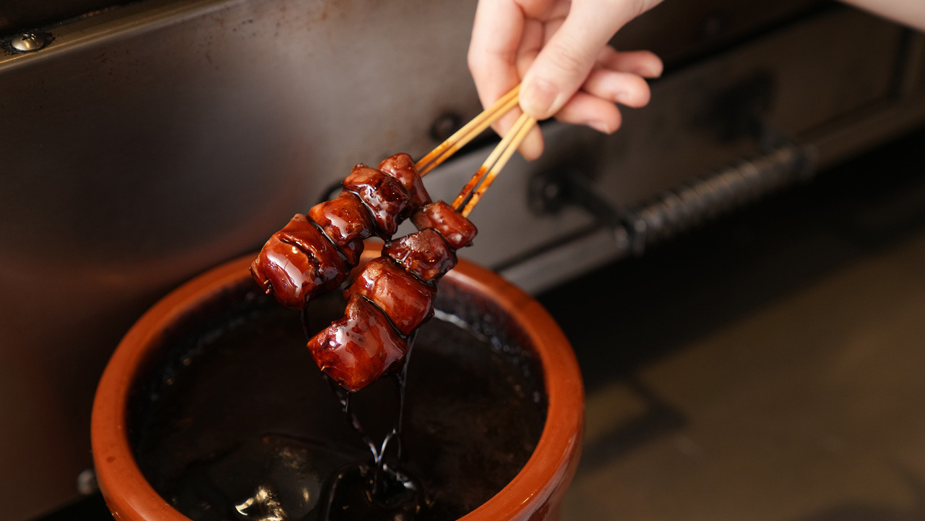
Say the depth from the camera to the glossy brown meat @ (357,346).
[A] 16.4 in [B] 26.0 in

A

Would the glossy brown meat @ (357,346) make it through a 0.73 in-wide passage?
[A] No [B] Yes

A

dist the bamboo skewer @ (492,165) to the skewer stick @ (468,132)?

0.9 in

